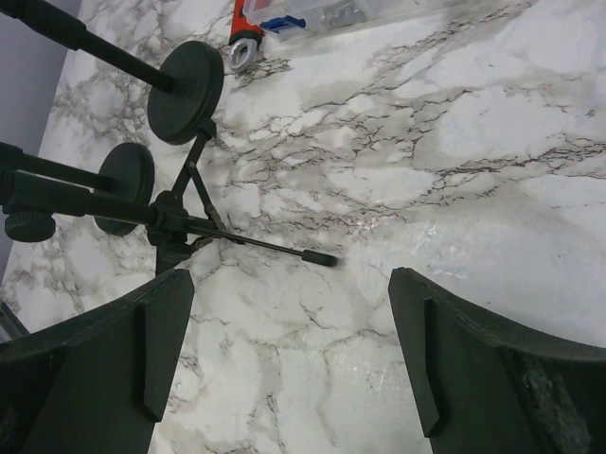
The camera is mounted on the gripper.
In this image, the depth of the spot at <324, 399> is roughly 24 cm.
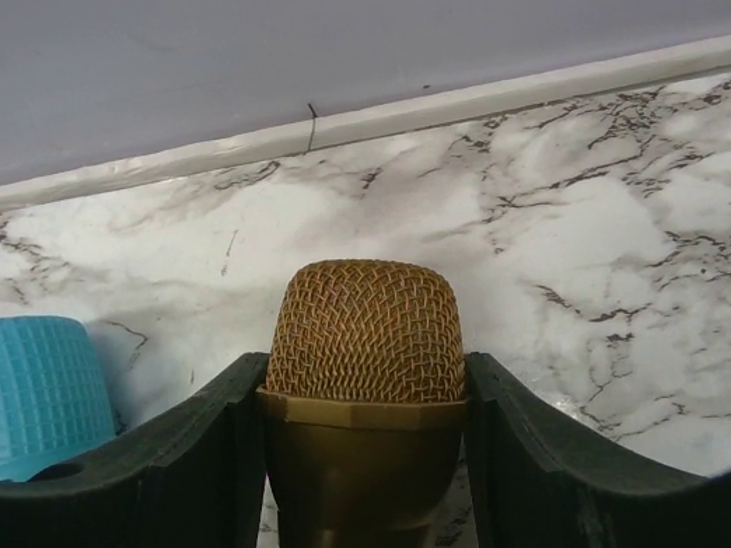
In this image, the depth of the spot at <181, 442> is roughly 9 cm.
